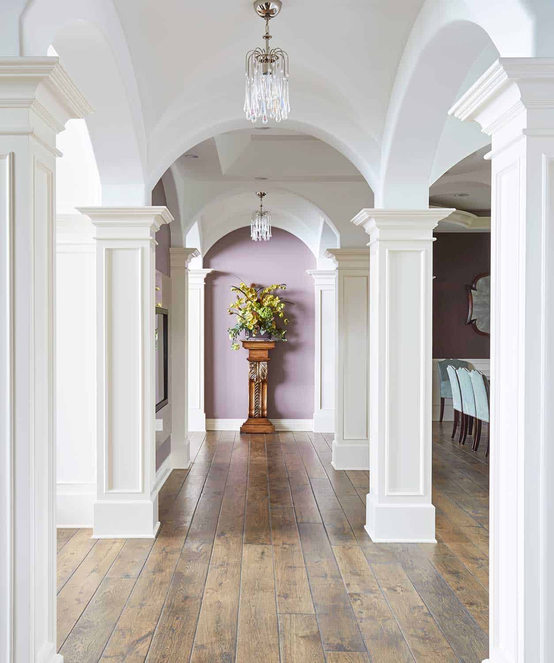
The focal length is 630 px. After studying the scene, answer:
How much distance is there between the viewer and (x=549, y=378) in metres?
1.92

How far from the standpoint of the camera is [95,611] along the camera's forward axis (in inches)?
122

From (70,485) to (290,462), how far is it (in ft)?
9.44

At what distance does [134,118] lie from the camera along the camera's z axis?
3.76 metres

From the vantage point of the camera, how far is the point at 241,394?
955 centimetres

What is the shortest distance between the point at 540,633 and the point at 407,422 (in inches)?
90.1

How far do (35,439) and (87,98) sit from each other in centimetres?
223

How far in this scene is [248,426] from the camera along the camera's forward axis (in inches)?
359

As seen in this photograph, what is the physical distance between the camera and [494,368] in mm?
2182

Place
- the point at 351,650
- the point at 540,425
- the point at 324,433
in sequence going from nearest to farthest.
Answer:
the point at 540,425
the point at 351,650
the point at 324,433

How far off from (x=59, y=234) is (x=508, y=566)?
11.9 ft

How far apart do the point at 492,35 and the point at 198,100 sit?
2.36 meters

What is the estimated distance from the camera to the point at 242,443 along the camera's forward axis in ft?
26.8

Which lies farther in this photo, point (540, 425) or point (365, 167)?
point (365, 167)

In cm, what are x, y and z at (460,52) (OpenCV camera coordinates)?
(90, -138, 312)

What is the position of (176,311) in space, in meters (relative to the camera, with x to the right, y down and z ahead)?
(-1.03, -0.20, 6.48)

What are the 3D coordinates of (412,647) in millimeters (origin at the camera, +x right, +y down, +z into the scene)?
(592, 1375, 2748)

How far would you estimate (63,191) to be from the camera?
14.6 feet

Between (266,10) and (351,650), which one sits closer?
(351,650)

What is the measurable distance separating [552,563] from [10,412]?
173 cm

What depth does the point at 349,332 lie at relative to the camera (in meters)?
6.46

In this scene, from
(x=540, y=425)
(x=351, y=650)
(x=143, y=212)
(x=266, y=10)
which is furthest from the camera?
(x=143, y=212)
